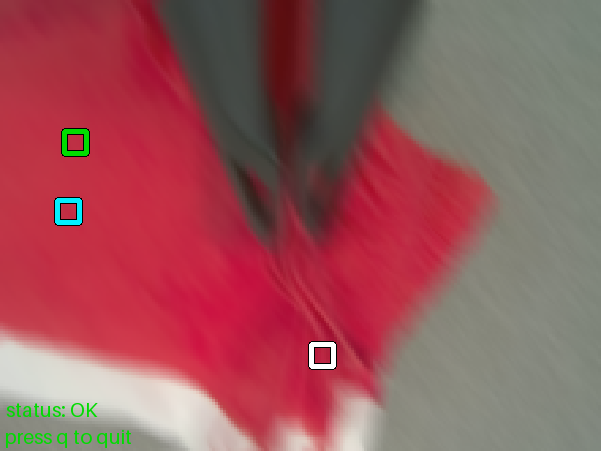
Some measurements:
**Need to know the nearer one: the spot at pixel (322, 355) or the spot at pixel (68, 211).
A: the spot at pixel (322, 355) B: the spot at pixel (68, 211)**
A

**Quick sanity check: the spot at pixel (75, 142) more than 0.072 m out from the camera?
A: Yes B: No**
A

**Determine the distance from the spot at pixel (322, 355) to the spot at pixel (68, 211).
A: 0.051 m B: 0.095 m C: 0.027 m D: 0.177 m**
B

